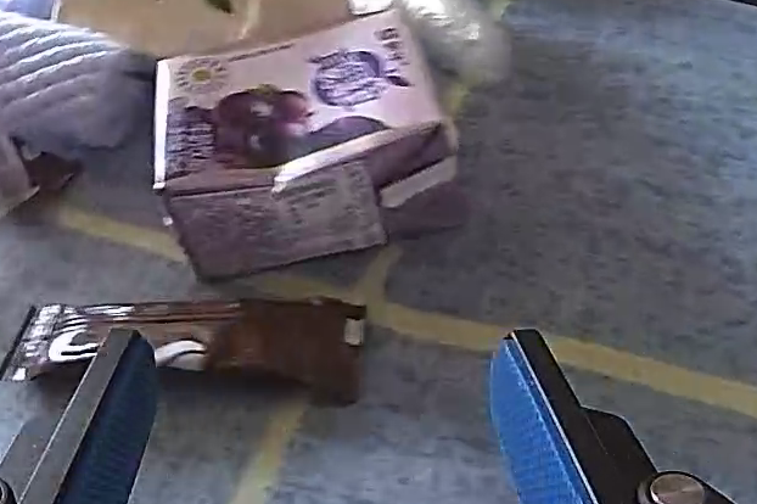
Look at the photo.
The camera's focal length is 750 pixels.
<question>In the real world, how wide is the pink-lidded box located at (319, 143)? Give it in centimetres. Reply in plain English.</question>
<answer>The physical width of the pink-lidded box located at (319, 143) comes out to 6.7 centimeters.</answer>
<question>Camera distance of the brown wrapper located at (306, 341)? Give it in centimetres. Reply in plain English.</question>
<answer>The range from the camera to the brown wrapper located at (306, 341) is 16.8 centimeters.</answer>
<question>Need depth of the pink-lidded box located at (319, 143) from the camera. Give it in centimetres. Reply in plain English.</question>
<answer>The range from the camera to the pink-lidded box located at (319, 143) is 17.5 centimeters.</answer>
